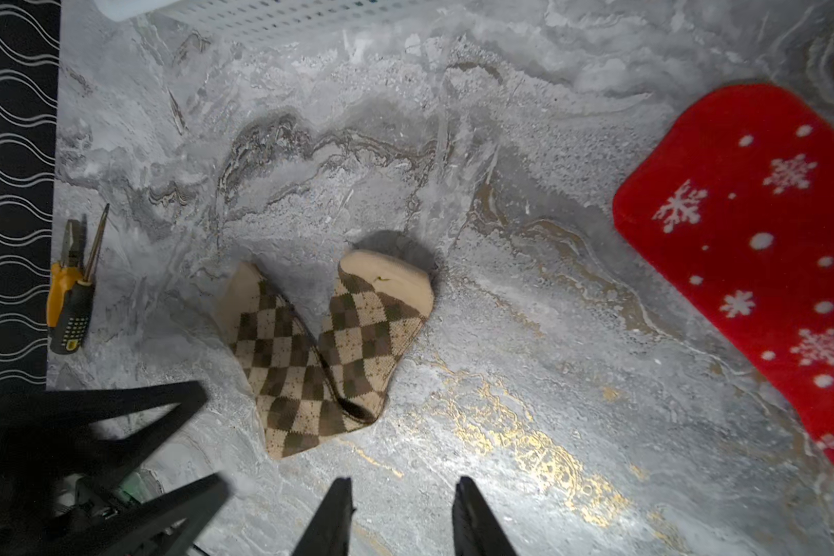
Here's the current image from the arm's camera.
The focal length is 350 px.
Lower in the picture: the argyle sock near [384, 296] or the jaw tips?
the jaw tips

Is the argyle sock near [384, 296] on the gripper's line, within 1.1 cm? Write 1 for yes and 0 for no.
0

